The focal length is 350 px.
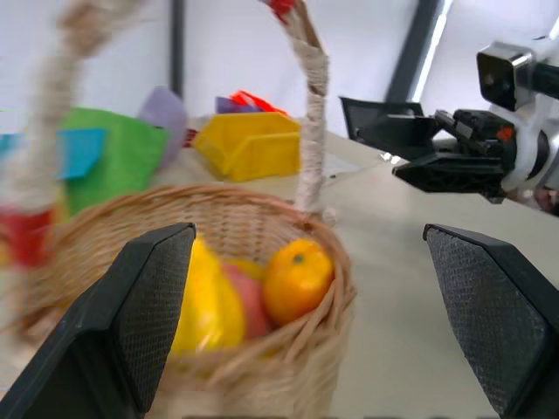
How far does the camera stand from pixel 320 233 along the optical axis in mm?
254

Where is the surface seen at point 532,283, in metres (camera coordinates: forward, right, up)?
(0.064, 0.047, -0.014)

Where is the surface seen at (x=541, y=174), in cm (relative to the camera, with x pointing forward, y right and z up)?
(27.1, 20.8, 3.0)

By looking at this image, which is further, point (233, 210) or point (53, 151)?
point (233, 210)

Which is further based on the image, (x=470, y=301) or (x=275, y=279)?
(x=275, y=279)

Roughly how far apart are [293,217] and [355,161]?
0.461 metres

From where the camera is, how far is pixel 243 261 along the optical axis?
0.983ft

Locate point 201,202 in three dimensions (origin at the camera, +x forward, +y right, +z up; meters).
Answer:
(0.307, -0.071, 0.007)

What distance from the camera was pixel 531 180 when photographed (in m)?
0.273

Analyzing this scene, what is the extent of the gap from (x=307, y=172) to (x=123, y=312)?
0.209 m

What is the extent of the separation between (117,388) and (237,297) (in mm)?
142

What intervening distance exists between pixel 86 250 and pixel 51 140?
0.134 m

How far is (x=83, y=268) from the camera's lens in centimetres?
23.5

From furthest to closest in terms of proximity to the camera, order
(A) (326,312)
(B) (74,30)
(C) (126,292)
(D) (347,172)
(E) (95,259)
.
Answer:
(D) (347,172) > (E) (95,259) > (A) (326,312) > (B) (74,30) > (C) (126,292)

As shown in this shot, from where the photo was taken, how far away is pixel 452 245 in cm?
8.8

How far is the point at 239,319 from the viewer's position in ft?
0.624

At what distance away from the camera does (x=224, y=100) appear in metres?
0.758

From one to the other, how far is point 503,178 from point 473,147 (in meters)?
0.035

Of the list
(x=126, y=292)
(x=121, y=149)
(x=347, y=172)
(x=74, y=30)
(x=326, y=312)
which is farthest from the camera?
(x=347, y=172)

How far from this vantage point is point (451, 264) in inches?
3.49

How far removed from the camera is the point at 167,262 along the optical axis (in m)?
0.081

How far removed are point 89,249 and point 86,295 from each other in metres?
0.205
